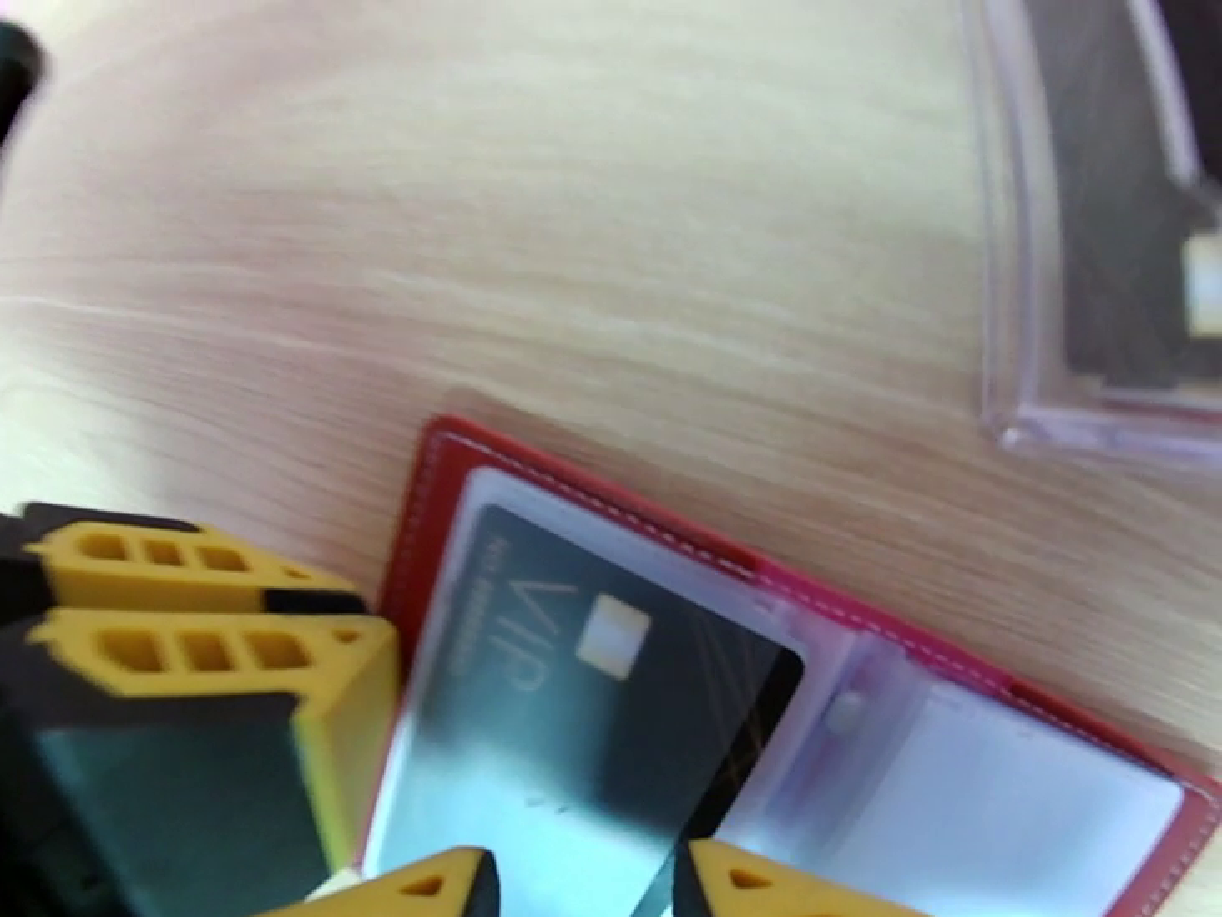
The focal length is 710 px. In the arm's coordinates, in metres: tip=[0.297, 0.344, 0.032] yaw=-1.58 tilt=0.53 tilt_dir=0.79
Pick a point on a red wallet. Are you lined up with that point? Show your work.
Red wallet: at (630, 682)
Where the gripper would land: (630, 821)
Error right in the picture ≈ -0.001 m
Error up in the picture ≈ 0.025 m
Picture right, in the arm's axes = (cos(yaw), sin(yaw)) = (cos(-1.58), sin(-1.58)) = (-0.009, -1.000)
Picture up, in the arm's axes = (-sin(yaw), cos(yaw)) = (1.000, -0.009)
Move = error right × picture right + error up × picture up = -0.001 × (-0.009, -1.000) + 0.025 × (1.000, -0.009) = (0.025, 0.001) m
Target = tip + move = (0.297, 0.344) + (0.025, 0.001) = (0.322, 0.345) m
Length of the move = √(0.025² + 0.001²) = 0.025 m
Lined up (within 0.02 m)? 0.025 ≥ 0.02, so no
